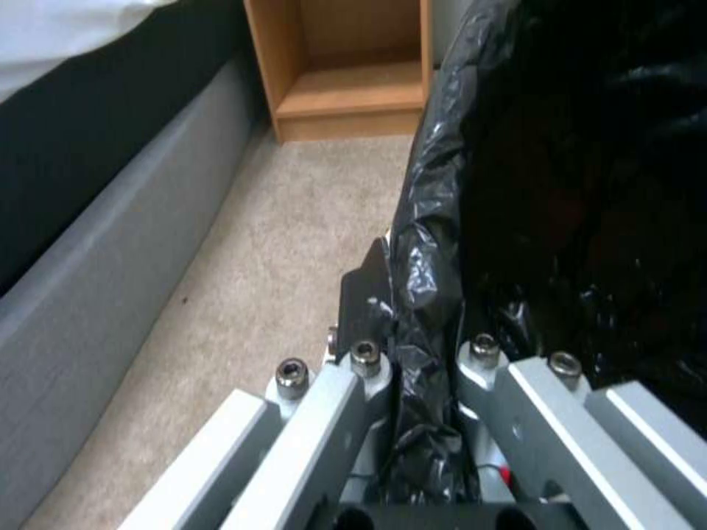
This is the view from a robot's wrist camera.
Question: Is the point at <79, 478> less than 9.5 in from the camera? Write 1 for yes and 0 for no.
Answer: 0

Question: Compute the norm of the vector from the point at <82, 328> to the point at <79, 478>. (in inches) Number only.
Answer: 5.9

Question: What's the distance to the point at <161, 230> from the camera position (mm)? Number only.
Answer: 618

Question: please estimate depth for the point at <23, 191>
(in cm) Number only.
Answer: 42.6

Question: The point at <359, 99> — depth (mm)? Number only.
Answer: 887

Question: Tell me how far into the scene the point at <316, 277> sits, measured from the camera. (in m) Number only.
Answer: 0.629

